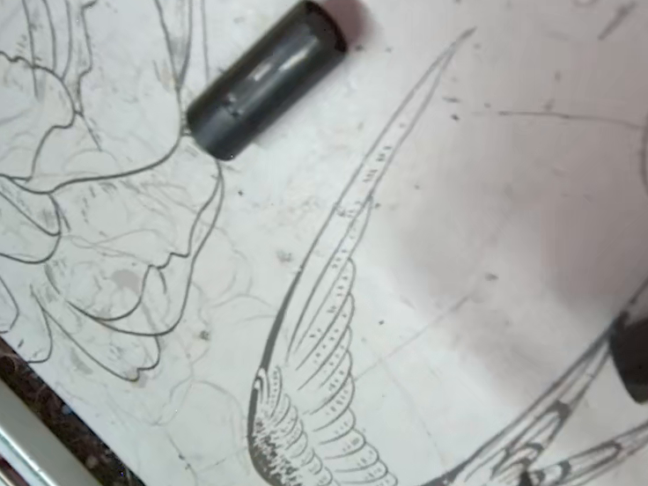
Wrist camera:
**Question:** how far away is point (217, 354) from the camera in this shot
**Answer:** I'd say 0.161 meters.

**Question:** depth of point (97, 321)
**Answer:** Its depth is about 0.173 meters.

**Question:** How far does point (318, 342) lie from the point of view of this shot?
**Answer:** The depth is 0.148 meters.

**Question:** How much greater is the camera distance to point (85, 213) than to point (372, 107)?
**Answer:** Approximately 0.040 meters.

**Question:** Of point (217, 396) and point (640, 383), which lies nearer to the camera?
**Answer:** Point (640, 383) is in front.

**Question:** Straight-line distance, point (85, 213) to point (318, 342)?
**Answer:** I get 0.067 meters.

